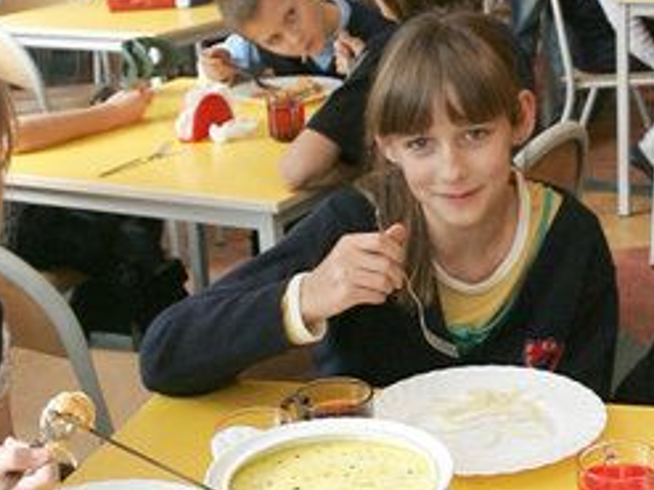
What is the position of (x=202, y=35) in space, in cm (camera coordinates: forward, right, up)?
(512, -45, 76)

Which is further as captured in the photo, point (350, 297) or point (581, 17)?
point (581, 17)

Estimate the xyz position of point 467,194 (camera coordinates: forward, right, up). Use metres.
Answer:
(2.11, 0.22, 0.08)

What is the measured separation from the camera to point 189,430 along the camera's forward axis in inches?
69.8

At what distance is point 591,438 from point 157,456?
21.0 inches

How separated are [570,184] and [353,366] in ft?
3.16

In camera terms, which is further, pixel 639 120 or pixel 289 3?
pixel 639 120

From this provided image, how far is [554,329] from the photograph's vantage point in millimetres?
2141

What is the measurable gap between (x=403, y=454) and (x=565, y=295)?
0.84 metres

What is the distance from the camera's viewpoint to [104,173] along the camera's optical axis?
10.6 feet

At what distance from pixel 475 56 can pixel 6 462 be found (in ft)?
3.55

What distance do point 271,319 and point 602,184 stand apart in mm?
3960

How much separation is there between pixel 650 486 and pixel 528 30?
5151 mm

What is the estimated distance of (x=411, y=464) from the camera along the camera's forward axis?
4.44 feet

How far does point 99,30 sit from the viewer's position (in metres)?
5.03

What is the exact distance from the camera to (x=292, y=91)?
3.85m

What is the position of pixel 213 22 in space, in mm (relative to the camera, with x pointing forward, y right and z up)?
(5133, -412, 813)

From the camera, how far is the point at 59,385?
2528mm

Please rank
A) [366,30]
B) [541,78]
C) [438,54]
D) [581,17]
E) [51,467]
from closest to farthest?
[51,467] < [438,54] < [366,30] < [581,17] < [541,78]

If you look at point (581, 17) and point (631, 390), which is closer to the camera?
point (631, 390)

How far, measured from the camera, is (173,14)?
17.4ft

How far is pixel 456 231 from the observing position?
85.5 inches

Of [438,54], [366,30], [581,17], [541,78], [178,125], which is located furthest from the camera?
[541,78]
